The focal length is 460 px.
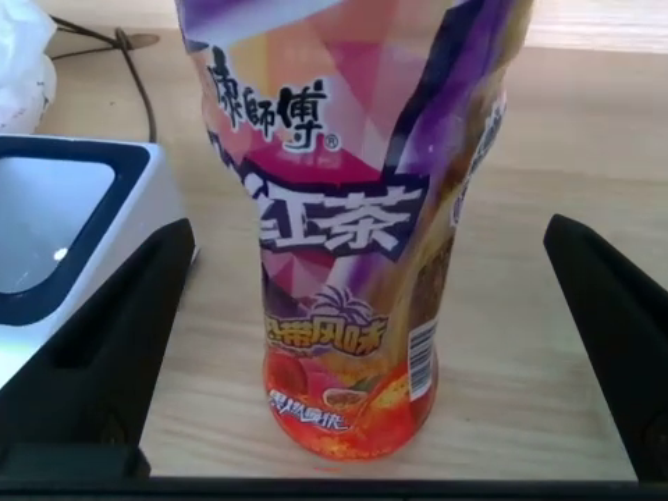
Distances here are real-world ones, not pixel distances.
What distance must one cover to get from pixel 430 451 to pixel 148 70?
1.317ft

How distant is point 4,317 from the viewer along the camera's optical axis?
13.8 centimetres

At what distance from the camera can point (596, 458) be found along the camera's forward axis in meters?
0.17

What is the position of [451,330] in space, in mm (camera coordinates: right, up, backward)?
(54, -37, -209)

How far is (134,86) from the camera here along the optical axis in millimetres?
395

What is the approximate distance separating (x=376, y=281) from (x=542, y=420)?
12.5 cm

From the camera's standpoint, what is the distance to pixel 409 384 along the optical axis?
0.455ft

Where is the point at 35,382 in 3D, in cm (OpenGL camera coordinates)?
(-4.7, -2.1, -7.3)

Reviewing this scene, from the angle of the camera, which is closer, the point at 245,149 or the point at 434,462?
the point at 245,149

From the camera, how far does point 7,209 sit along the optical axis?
0.558 ft

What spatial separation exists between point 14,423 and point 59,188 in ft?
0.44

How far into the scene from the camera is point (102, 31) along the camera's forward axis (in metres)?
0.51

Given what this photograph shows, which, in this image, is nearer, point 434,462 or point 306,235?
point 306,235

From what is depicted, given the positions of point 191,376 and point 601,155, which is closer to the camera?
point 191,376

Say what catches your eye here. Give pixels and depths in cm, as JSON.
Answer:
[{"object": "scanner", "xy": [9, 251], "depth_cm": 15.6}, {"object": "tea bottle", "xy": [348, 209], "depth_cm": 8.1}]

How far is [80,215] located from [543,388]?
0.19 m

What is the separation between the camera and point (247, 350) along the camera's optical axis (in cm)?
20.5

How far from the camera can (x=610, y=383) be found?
95mm
